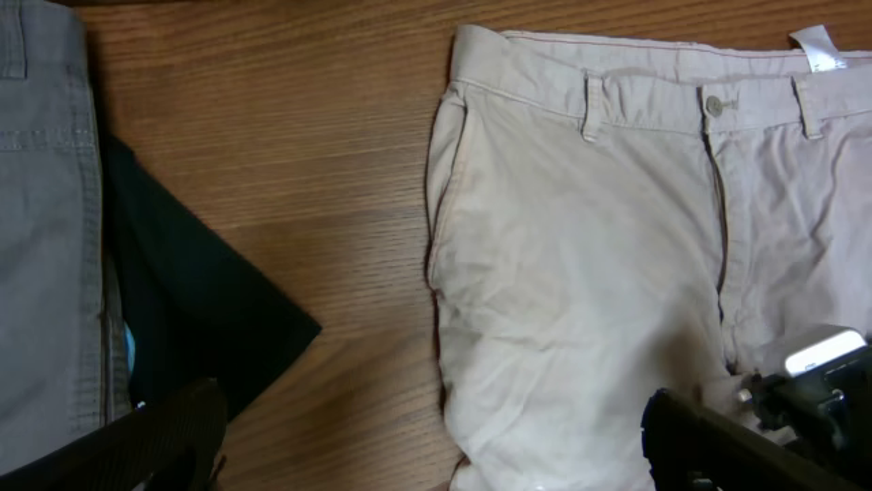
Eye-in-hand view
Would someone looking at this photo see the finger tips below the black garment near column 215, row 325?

yep

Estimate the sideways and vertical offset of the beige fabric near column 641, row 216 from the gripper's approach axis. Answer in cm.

right by 16.3 centimetres, down by 6.2 centimetres

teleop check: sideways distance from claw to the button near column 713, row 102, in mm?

right by 230 millimetres

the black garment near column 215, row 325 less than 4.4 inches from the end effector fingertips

nope

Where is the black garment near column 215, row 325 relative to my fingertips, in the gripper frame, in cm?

left by 15.2 centimetres, down by 10.9 centimetres, forward by 17.7 centimetres

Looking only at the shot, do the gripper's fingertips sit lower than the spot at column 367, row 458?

nope

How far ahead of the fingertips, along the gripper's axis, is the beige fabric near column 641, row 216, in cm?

25.9 centimetres

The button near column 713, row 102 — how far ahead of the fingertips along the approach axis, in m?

0.313 metres

